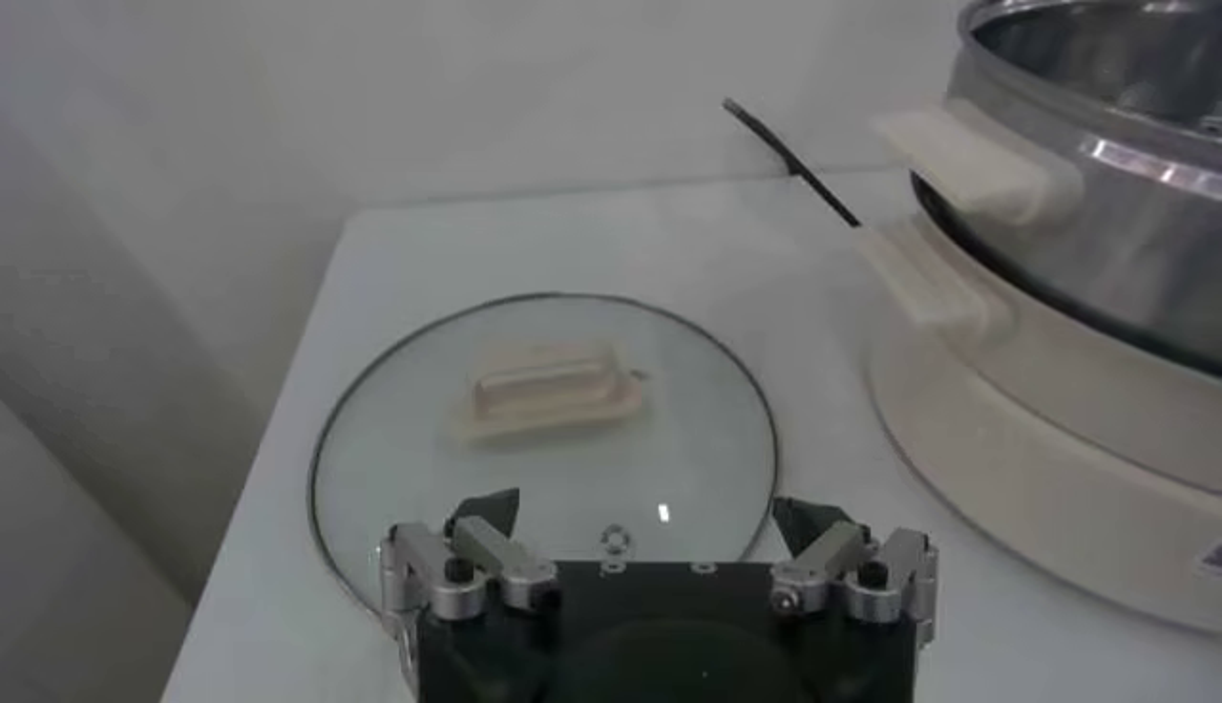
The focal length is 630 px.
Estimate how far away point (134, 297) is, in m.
0.62
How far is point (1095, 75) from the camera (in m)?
0.34
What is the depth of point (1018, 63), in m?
0.33
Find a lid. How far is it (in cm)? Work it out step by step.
Location: (562, 396)
Opposite edges: (312, 470), (768, 409)
Span in the image = √((768 - 312)² + (470 - 409)²) = 460 px
Actual span ≈ 27.7 cm
Distance from the camera = focal length · actual span / span in the image = 630 · 27.7 / 460 = 37.9 cm
